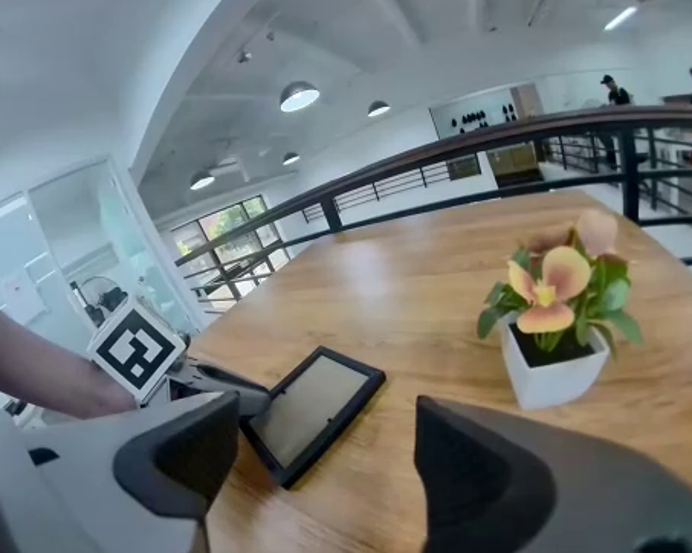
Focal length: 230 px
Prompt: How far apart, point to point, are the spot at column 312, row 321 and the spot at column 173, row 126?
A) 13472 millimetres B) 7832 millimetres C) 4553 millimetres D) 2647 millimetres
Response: C

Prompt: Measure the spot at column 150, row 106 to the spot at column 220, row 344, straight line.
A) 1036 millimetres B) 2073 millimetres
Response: B

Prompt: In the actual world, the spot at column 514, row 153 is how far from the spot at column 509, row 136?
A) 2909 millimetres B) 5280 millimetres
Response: B

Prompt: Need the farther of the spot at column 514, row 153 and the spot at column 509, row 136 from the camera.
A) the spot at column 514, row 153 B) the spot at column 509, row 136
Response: A

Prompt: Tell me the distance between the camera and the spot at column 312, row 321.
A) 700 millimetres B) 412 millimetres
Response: B

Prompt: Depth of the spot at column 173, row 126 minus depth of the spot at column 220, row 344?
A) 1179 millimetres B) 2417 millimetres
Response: B

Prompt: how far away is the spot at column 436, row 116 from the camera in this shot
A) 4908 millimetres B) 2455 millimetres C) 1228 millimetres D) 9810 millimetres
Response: A

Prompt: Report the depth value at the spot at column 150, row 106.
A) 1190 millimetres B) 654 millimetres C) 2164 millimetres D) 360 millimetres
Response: A

